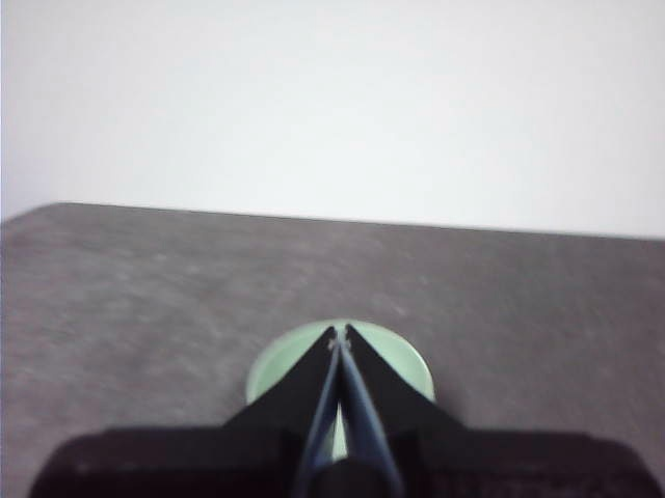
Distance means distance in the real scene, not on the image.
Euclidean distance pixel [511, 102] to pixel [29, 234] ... 34.1 in
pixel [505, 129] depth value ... 27.6 in
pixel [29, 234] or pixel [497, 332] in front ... Pixel [497, 332]
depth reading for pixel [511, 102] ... 26.8 in
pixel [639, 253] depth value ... 26.4 in
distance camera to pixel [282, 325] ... 22.4 in
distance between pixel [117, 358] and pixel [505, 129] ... 23.8 in
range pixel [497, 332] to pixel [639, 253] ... 11.8 in
